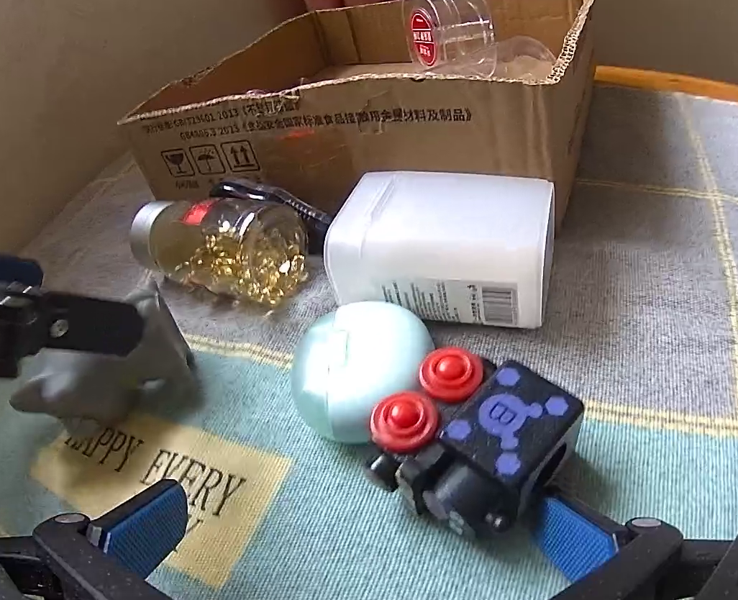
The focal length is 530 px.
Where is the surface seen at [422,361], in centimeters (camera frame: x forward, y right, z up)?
(17.9, 1.8, -2.1)

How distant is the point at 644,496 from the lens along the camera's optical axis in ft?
0.467

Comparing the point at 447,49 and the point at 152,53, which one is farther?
the point at 152,53

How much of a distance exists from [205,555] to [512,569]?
9.9cm

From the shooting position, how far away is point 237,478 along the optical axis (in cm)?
18.0

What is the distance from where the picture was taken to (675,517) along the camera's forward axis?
13.4cm

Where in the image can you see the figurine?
[114,367]

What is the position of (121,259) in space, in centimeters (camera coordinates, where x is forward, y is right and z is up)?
(31.6, -15.6, 2.9)

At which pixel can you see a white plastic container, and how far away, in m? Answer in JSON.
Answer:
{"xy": [444, 245], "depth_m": 0.193}

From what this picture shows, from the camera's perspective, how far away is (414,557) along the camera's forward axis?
5.74 inches

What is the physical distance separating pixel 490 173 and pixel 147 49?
458mm

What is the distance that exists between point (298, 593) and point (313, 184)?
198 millimetres

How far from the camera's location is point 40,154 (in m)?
0.407

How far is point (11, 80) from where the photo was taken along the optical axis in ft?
1.192

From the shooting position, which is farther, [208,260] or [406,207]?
[208,260]

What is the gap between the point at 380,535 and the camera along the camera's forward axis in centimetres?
15.3

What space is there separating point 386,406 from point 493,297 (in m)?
0.064

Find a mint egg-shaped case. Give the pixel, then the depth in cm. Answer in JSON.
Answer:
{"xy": [358, 367], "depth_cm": 17.7}

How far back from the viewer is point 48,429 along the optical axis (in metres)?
0.217
